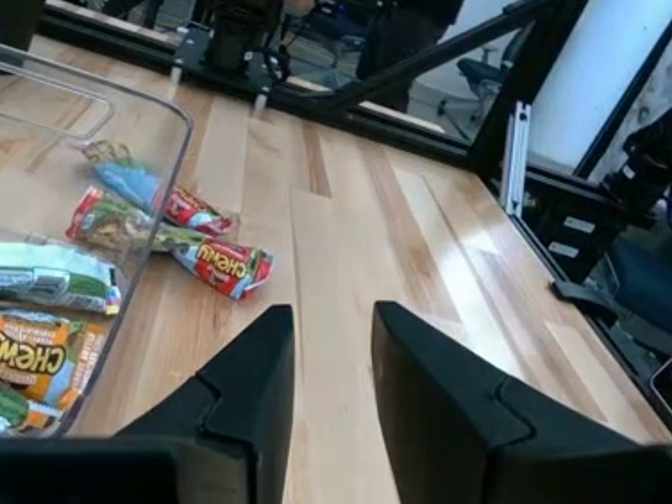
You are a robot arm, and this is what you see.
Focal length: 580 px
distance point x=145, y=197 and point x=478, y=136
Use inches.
Roughly 21.0 in
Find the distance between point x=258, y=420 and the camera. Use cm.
Roughly 6.3 cm
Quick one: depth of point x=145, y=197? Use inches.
Roughly 16.3 in
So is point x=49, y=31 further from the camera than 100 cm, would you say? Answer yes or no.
No
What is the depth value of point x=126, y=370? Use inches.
Roughly 11.5 in
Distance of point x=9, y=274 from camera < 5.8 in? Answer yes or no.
No
